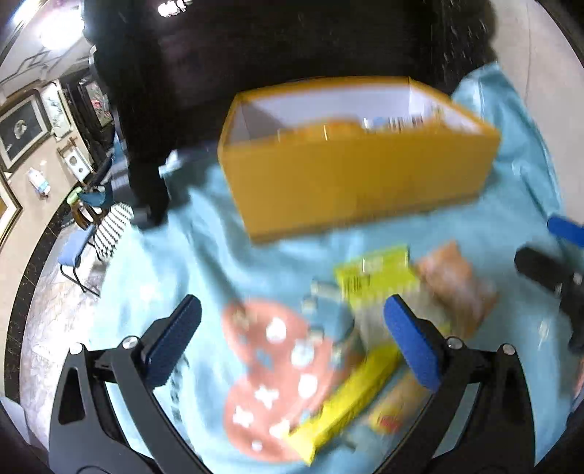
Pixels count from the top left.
**Question:** Give the depth of the point at (254, 287) relative to the camera.
**Answer:** 218 millimetres

**Question:** The blue cloth at (175, 255) and the point at (321, 191): which one is nearer to the camera?
**Answer:** the point at (321, 191)

**Question:** Find which of the orange packet at (456, 284) and the yellow bar packet at (343, 405) lies farther from the camera.
**Answer:** the orange packet

**Question:** Which of these is closer to the viewer: the point at (384, 153) or the point at (219, 231)?
**Answer:** the point at (384, 153)

